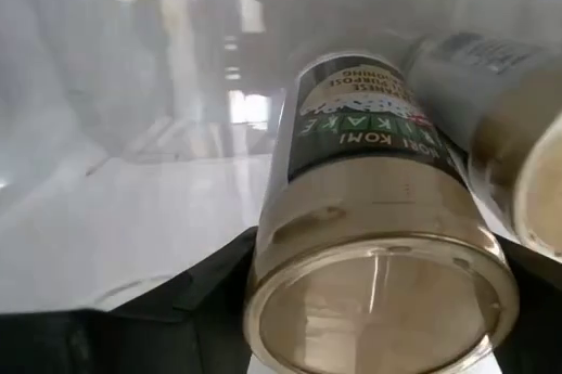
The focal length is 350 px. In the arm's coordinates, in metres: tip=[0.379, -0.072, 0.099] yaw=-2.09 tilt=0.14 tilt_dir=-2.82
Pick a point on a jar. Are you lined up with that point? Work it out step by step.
Jar: pixel (378, 276)
Spot straight below the gripper: (367, 238)
Offset right in the image ≈ -0.005 m (measured parallel to the ground, though from here the point appears right of the landing spot)
Offset up in the image ≈ 0.017 m (measured parallel to the ground, though from here the point appears below the landing spot)
Image right, in the arm's axes = (cos(yaw), sin(yaw)) = (cos(-2.09), sin(-2.09)) = (-0.496, -0.868)
Image up, in the arm's axes = (-sin(yaw), cos(yaw)) = (0.868, -0.496)
Move = offset right * image right + offset up * image up = -0.005 * (-0.496, -0.868) + 0.017 * (0.868, -0.496) = (0.017, -0.004) m
Goal = tip + move = (0.379, -0.072) + (0.017, -0.004) = (0.396, -0.076) m
Distance to move = sqrt(0.017^2 + (-0.004)^2) = 0.017 m
Lined up (within 0.02 m)? 0.017 < 0.02, so yes
